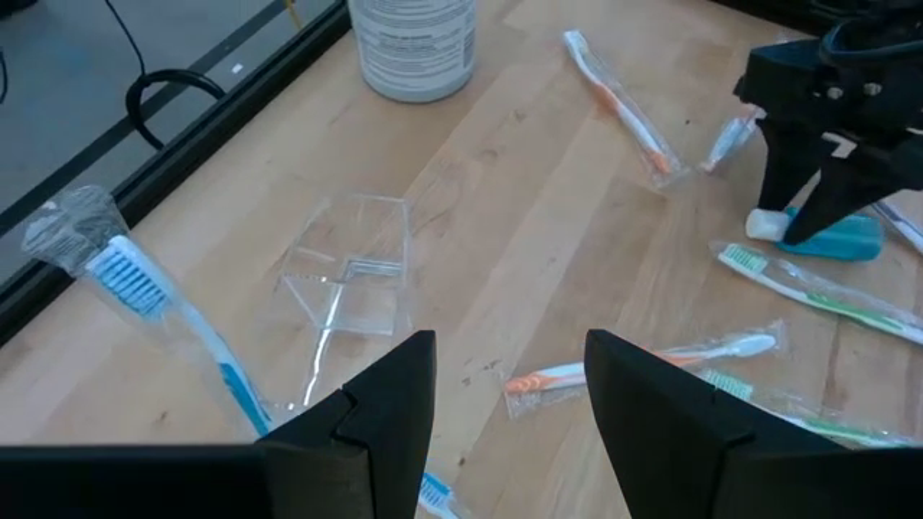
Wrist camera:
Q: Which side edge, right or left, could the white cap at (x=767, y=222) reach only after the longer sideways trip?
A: left
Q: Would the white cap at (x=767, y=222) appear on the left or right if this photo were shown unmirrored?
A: right
